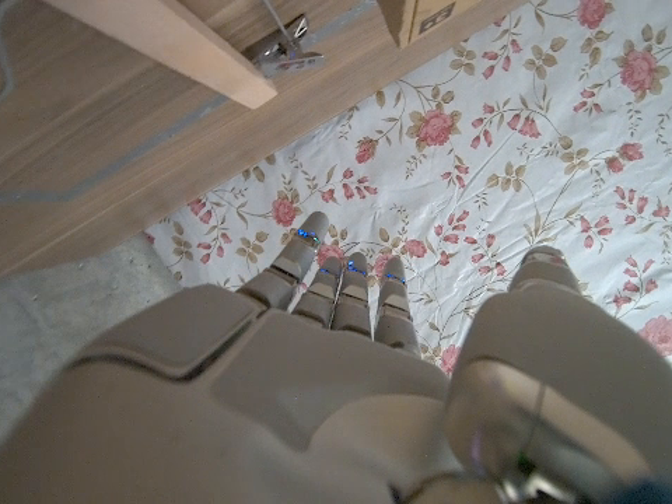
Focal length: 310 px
Give me the depth of the spot at pixel (58,157). Answer in m. Just the number.
0.263
Give me the depth of the spot at pixel (276,217). Answer in m. Just the number.
0.599
Give me the depth of the spot at pixel (585,32). Answer in m. Just the number.
0.464
Give me the depth of the spot at pixel (310,112). Answer in m. Just the number.
0.454
Give me the depth of the spot at pixel (325,49). Answer in m. Just the number.
0.304
Give me the depth of the spot at pixel (389,102). Answer in m. Just the number.
0.529
Please report the distance between the lens and the spot at pixel (545,143). Answer in m. Just the number.
0.501
